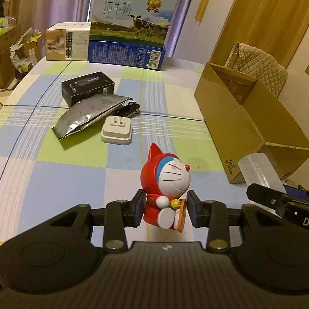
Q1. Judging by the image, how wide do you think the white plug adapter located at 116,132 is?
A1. 6.3cm

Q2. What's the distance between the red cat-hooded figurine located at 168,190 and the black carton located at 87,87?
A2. 37.7cm

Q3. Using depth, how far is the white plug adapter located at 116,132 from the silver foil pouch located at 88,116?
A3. 6.8cm

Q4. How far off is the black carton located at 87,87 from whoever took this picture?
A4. 39.5cm

